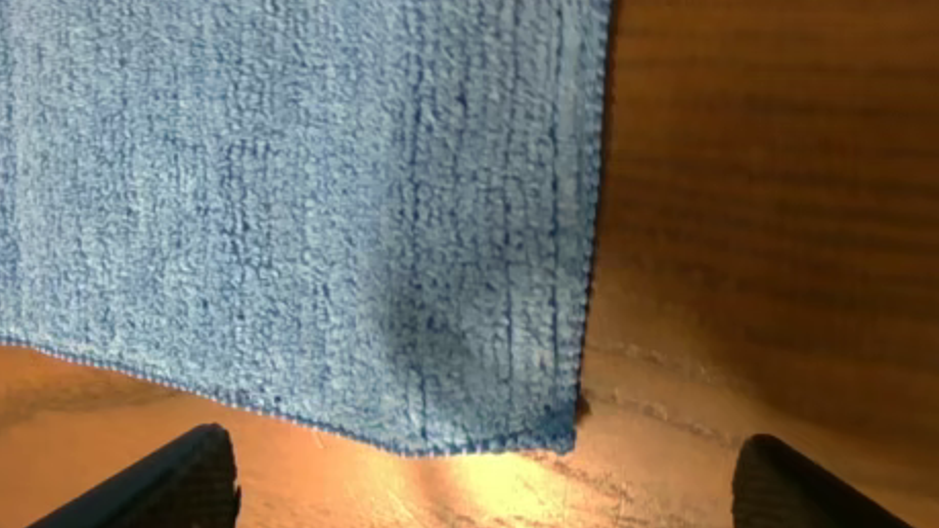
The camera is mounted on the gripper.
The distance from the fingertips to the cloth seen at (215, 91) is 95 millimetres.
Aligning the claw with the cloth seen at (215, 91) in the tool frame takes 55 millimetres to the left and 42 millimetres up.
